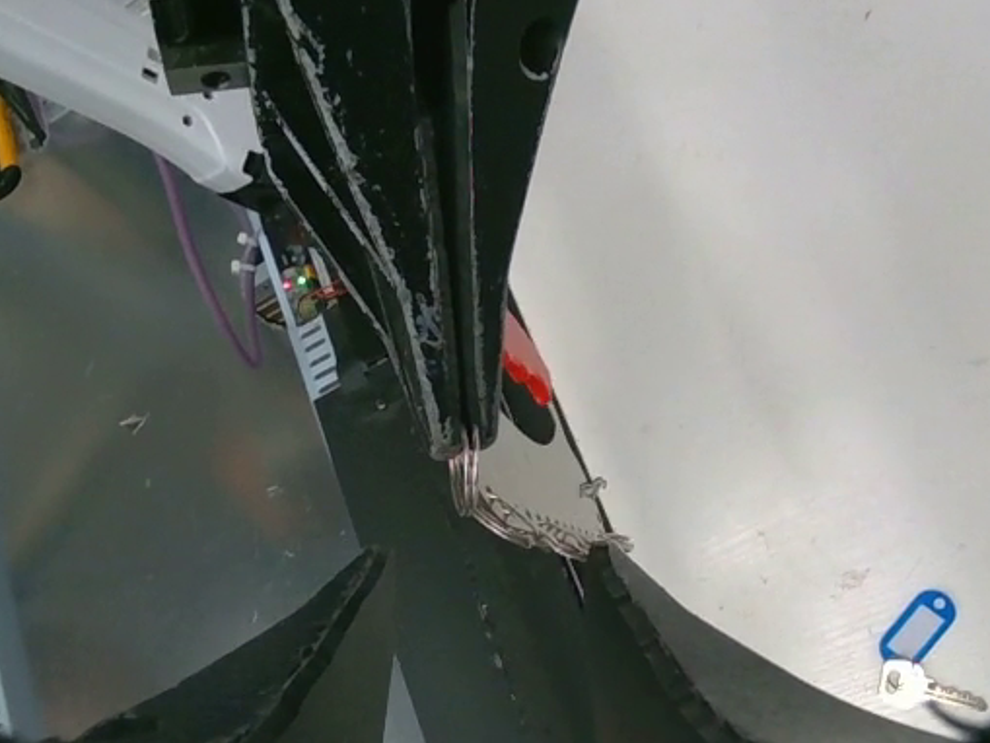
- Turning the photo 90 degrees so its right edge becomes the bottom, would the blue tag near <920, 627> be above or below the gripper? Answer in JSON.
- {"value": "below"}
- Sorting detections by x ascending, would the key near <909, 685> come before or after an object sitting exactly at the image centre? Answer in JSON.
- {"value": "after"}
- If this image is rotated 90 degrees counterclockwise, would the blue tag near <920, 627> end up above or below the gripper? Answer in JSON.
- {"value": "above"}
